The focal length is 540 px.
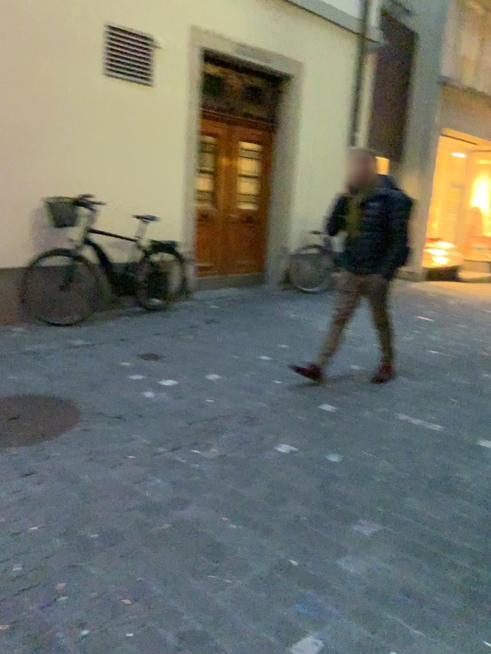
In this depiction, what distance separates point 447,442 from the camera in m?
3.01

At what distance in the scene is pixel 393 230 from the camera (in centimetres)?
384

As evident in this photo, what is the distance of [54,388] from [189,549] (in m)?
1.94

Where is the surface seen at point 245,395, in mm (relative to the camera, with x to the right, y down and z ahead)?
(7, 507, 3623)

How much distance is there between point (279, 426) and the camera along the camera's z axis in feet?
10.3

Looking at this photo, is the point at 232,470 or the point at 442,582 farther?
the point at 232,470

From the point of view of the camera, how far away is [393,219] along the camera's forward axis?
380 centimetres

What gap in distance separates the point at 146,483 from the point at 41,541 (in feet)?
1.78

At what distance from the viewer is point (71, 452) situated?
2.76 m

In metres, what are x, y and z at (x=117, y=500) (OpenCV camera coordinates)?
(-0.54, 0.77, 2.32)

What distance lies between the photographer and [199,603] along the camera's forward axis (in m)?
1.74

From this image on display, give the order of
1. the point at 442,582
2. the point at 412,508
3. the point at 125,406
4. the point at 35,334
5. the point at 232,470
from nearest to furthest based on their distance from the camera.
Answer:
1. the point at 442,582
2. the point at 412,508
3. the point at 232,470
4. the point at 125,406
5. the point at 35,334

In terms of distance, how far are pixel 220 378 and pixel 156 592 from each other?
7.30 feet

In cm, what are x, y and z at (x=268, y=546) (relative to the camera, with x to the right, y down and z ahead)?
(9, 84, 202)

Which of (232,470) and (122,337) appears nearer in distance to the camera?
(232,470)

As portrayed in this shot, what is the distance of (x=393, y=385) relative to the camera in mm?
3947

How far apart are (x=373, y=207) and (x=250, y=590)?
8.77ft

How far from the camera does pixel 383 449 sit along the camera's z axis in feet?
9.45

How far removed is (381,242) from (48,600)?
117 inches

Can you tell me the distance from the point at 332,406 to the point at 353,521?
4.37 ft

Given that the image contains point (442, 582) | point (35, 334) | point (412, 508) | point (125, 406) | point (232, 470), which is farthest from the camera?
point (35, 334)

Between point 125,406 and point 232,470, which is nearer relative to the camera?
point 232,470

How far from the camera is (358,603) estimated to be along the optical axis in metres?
1.75
